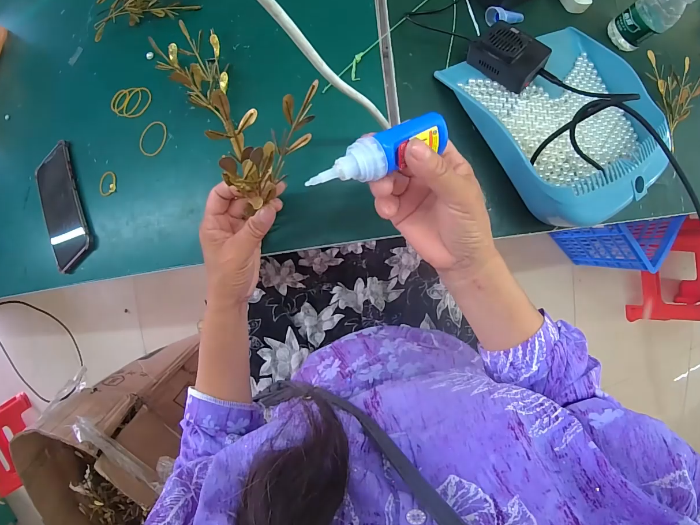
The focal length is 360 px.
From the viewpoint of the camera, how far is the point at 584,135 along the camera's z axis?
0.34m

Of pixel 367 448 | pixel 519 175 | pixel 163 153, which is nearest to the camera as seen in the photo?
pixel 367 448

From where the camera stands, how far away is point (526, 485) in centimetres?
16.3

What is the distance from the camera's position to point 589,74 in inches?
13.88

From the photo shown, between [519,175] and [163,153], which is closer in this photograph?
[519,175]

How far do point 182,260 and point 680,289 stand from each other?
1962 millimetres

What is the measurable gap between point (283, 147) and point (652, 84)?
54.7 cm

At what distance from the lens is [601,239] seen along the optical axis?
0.88 meters

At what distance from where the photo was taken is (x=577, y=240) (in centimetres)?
101.8

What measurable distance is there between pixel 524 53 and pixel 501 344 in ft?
1.02

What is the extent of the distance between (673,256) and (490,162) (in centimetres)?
157.4

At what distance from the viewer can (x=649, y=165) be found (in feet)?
0.93

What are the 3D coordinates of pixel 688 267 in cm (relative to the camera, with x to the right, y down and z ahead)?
(155.3, 4.9, 108.7)

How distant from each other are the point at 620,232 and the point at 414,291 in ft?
2.15

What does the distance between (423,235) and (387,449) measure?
0.535 feet

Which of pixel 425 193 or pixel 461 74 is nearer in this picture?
pixel 425 193

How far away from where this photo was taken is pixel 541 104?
0.34 meters

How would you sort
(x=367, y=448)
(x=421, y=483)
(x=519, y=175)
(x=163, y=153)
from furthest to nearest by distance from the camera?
1. (x=163, y=153)
2. (x=519, y=175)
3. (x=367, y=448)
4. (x=421, y=483)

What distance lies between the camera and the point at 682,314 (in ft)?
3.04

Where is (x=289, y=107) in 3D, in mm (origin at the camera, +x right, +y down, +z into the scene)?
(-53, -120, 260)

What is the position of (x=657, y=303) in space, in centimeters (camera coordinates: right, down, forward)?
(123.1, 19.2, 104.0)

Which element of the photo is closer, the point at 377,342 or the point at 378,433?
the point at 378,433

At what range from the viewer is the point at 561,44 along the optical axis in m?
0.36
